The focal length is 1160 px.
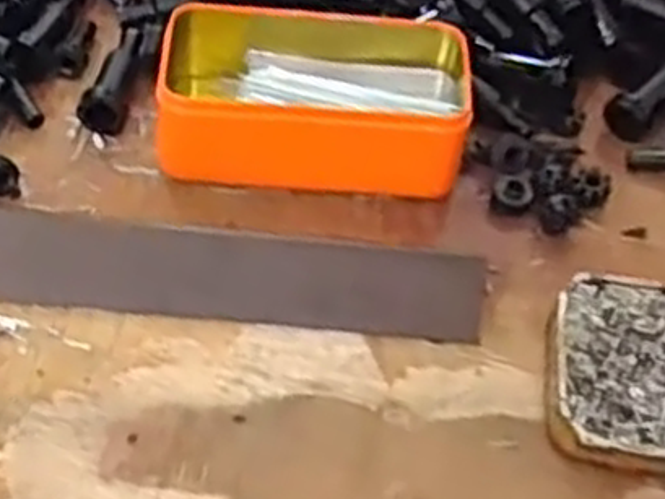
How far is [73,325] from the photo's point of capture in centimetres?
49.0

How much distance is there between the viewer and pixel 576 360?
48.1 centimetres

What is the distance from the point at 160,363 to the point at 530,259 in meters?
0.179

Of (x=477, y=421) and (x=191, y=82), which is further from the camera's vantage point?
(x=191, y=82)

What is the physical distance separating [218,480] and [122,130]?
0.195 meters

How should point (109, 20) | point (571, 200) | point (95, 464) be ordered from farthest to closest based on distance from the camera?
point (109, 20), point (571, 200), point (95, 464)

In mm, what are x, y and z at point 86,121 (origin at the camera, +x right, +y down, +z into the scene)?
(-118, -62, 557)

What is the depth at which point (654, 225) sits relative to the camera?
0.559 metres

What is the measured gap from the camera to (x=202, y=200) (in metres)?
0.548

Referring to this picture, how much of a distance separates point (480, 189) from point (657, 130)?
10.3cm

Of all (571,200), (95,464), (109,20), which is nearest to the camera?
(95,464)

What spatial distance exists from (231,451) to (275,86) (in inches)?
7.81

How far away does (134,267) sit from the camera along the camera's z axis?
50.4cm

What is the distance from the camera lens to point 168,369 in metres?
0.481

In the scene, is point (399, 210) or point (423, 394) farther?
point (399, 210)

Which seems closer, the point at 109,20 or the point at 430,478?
the point at 430,478

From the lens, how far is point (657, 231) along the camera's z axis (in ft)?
1.827

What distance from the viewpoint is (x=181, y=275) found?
0.504m

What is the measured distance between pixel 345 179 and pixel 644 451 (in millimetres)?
183

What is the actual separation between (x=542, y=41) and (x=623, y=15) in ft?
0.231

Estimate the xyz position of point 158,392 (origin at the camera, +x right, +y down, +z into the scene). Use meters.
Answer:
(-0.072, 0.059, 0.473)

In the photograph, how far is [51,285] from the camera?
49.9cm

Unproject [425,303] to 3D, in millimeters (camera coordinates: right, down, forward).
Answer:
(40, 23, 502)
